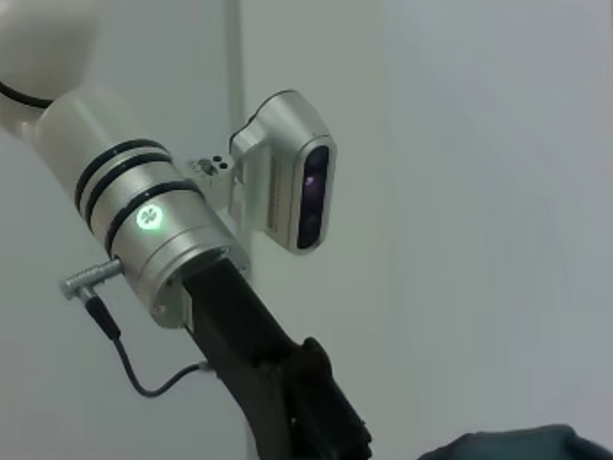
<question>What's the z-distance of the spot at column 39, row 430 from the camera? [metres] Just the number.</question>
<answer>1.439</answer>
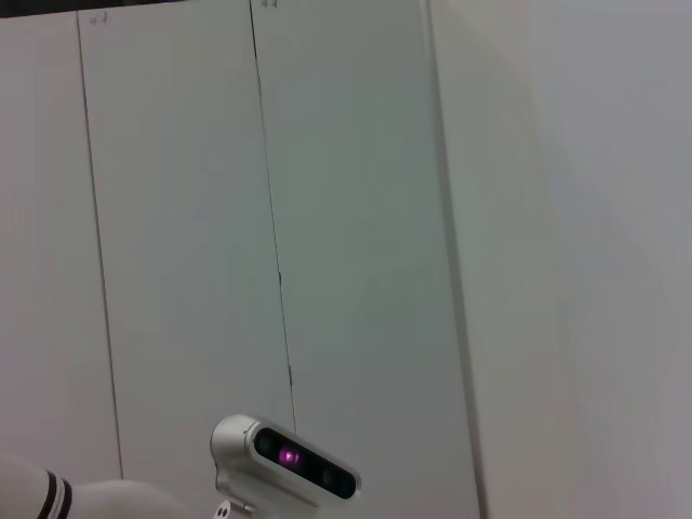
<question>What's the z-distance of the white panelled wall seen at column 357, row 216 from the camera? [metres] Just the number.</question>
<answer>1.338</answer>
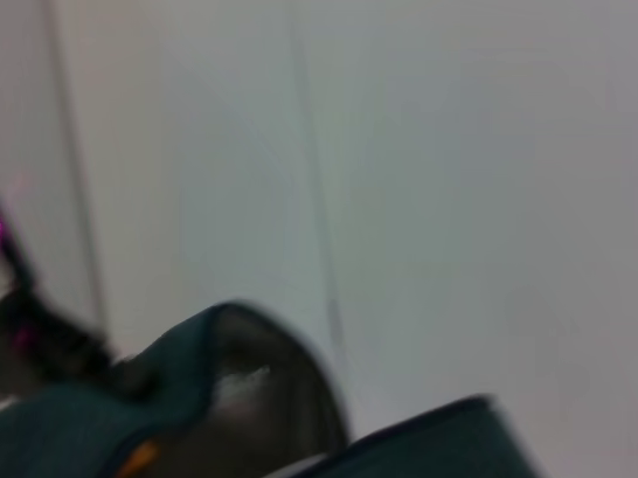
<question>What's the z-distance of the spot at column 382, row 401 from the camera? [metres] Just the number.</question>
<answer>0.605</answer>
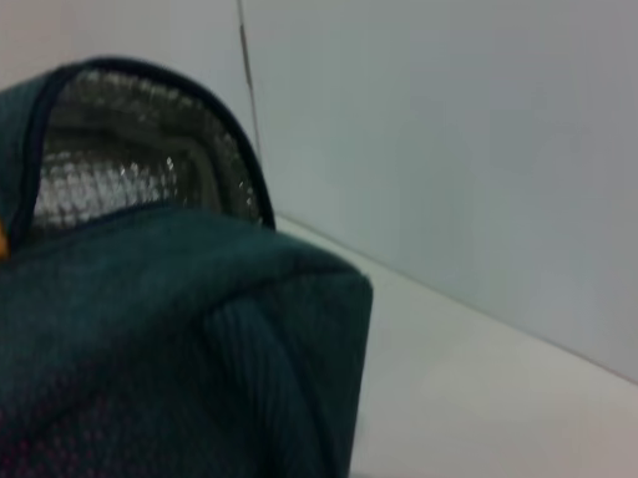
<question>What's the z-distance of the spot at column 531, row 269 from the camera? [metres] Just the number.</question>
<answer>0.383</answer>
